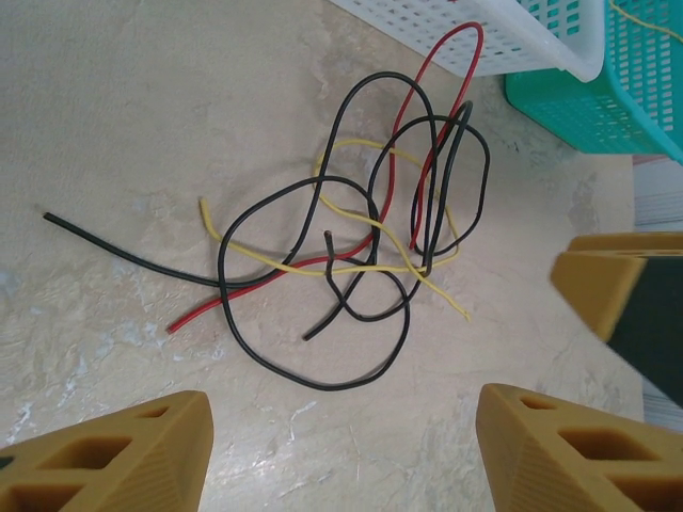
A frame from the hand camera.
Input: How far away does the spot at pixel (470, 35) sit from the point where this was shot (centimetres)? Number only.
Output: 28.3
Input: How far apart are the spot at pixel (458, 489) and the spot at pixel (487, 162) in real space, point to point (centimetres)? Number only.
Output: 28.7
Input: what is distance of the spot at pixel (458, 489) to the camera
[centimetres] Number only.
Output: 33.8
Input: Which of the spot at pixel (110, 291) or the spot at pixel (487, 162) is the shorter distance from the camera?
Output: spot at pixel (110, 291)
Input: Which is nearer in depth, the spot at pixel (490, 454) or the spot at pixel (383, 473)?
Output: spot at pixel (490, 454)
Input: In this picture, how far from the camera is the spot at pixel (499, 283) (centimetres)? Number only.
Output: 39.6
